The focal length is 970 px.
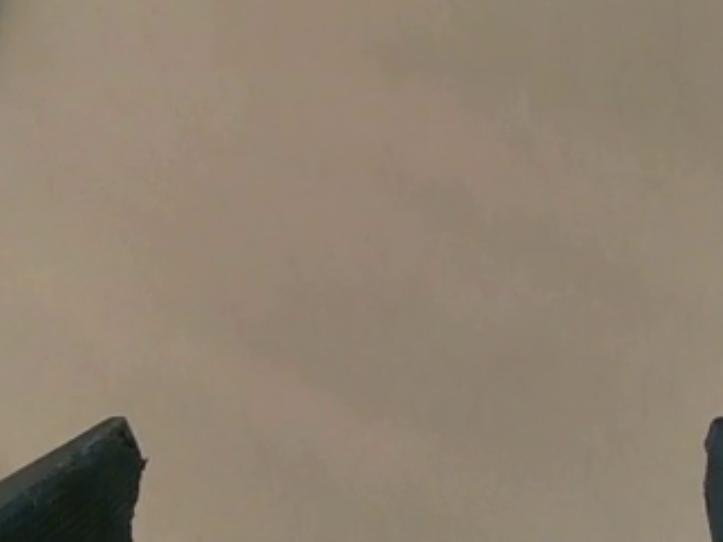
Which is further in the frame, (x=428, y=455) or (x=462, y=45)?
(x=428, y=455)

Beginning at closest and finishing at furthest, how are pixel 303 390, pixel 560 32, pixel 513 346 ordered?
pixel 560 32 → pixel 513 346 → pixel 303 390

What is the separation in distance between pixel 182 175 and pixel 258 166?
26 millimetres

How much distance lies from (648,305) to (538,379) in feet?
0.122

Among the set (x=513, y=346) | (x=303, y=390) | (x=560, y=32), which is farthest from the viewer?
(x=303, y=390)

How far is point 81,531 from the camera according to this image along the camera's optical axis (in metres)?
0.123

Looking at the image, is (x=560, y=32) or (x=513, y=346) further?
(x=513, y=346)

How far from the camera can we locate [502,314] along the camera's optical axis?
26.8cm

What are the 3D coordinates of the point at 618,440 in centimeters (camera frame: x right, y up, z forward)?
(7.1, -4.7, 26.1)

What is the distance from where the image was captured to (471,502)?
0.281 metres

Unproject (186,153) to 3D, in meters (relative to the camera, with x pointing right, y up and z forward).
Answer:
(-0.052, 0.035, 0.297)

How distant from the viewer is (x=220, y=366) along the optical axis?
0.305 metres

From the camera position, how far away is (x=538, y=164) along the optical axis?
0.257m

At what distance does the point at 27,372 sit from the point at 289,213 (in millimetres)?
114

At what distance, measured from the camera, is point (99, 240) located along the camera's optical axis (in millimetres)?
314

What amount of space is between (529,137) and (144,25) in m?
0.121

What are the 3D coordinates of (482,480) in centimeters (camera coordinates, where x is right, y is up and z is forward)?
(3.6, -6.1, 27.8)

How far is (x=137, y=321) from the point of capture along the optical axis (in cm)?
31.4

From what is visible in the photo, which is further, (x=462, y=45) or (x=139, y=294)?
(x=139, y=294)

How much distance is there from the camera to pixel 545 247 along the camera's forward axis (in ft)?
0.855

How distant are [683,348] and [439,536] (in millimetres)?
93

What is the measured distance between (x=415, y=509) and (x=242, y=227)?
99 mm

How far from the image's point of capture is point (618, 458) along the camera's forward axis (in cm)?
26.2
